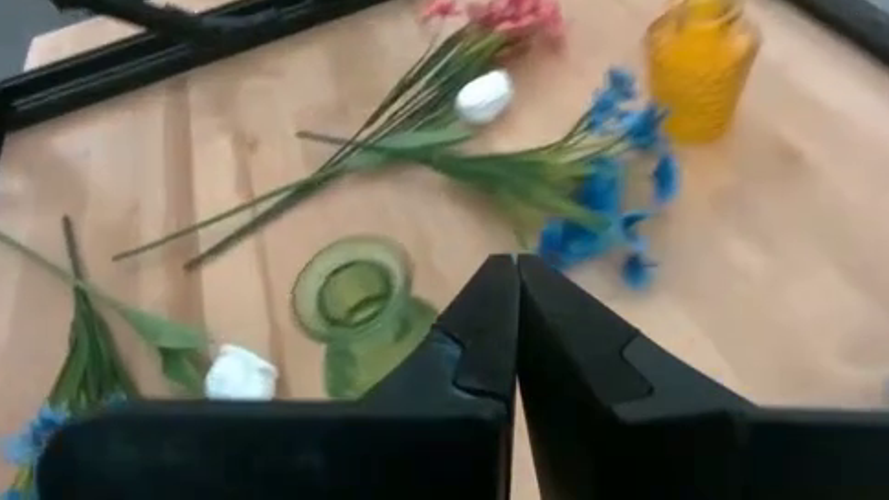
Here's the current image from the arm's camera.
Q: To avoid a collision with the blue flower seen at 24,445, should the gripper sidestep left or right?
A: right
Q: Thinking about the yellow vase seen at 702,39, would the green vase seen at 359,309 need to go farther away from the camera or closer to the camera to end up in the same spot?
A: farther
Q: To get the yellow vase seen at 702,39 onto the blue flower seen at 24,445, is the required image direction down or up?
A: down
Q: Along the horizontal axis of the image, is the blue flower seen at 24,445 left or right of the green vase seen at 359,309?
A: left
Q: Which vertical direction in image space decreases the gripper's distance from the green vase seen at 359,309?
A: down
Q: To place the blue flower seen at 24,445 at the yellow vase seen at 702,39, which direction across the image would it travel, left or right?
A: right
